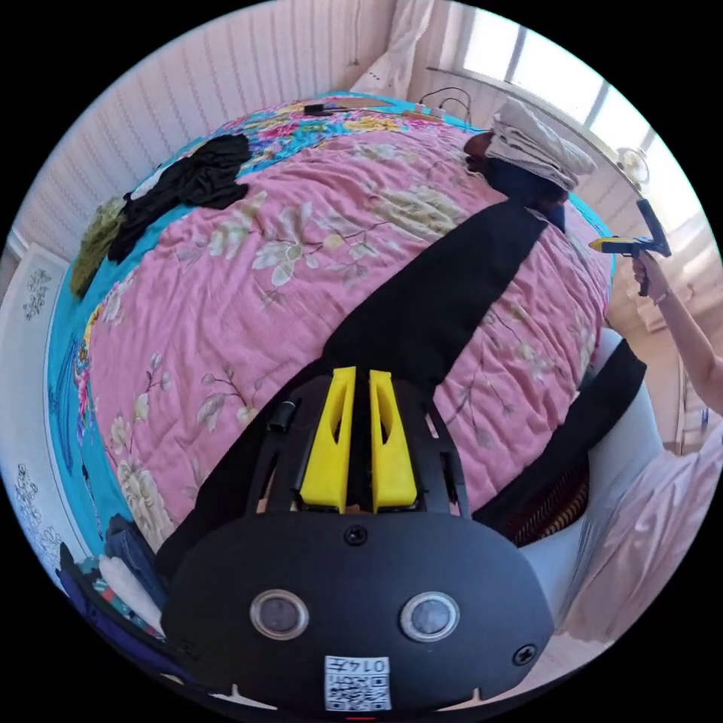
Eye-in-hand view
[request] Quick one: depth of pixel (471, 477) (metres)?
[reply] Its depth is about 0.265 m.
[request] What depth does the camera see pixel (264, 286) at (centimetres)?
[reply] Its depth is about 32.1 cm.
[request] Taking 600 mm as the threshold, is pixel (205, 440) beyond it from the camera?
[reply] No
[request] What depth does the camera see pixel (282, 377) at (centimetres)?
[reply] It's 28.2 cm away.
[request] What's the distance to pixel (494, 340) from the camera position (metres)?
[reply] Roughly 0.315 m from the viewpoint.
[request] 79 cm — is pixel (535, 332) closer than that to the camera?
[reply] Yes
